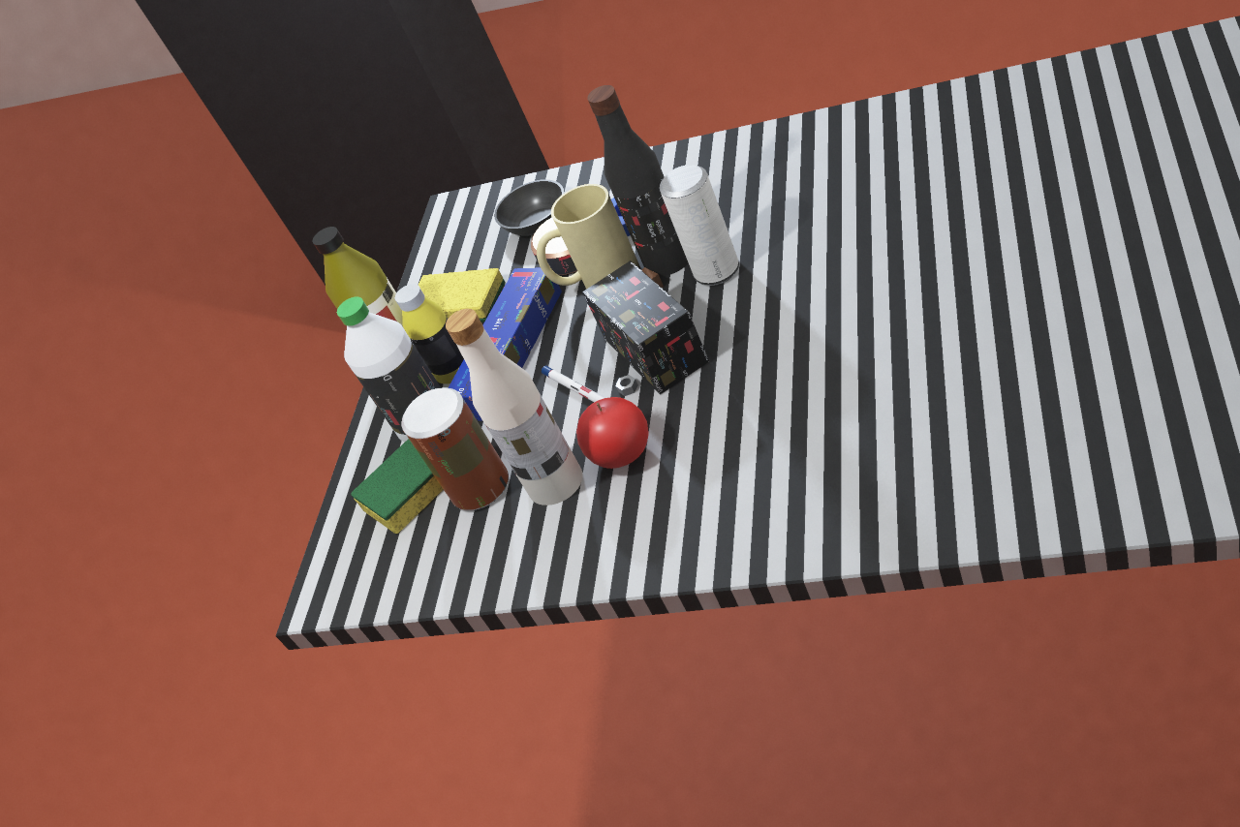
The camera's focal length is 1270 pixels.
From the camera, how far is the bowl seen at (528, 206) in m?
around 1.63 m

What is the depth value of the bottle seen at (515, 414) in m?
around 1.18 m

How far is the point at (605, 637) from me, looking through this camera in m?
around 2.22 m

how much farther is the can seen at (455, 448) compared to the point at (1082, 544)
Measure in m.
around 0.20 m

In terms of distance to the camera, which is greater: the point at (480, 372) or the point at (488, 137)?
the point at (488, 137)

How far is the mug seen at (587, 237) from me, looking through this camera in m?
around 1.40 m

Find the distance between the bottle seen at (515, 414) and the can seen at (455, 448). Measure in m.
around 0.09 m

How far is the bowl seen at (528, 206) located from the mug seen at (587, 237) in m?
around 0.26 m

